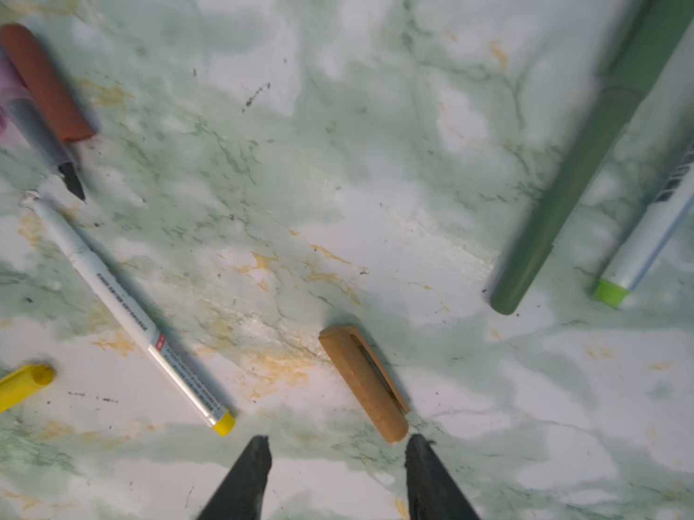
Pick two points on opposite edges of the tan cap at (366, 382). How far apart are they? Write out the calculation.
Real size ≈ 1.8 cm
Edge pixels: (352, 392), (387, 368)
Size in the image = √((387 - 352)² + (392 - 368)²) = 42 px
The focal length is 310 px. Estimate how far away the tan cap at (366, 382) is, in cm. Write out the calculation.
Distance from the camera = focal length × real size / size in the image = 310 × 1.8 / 42 = 13.3 cm
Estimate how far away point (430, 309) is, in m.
0.137
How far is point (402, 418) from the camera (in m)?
0.142
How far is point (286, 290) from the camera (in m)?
0.141
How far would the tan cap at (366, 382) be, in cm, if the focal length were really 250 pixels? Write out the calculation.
Distance from the camera = focal length × real size / size in the image = 250 × 1.8 / 42 = 10.7 cm
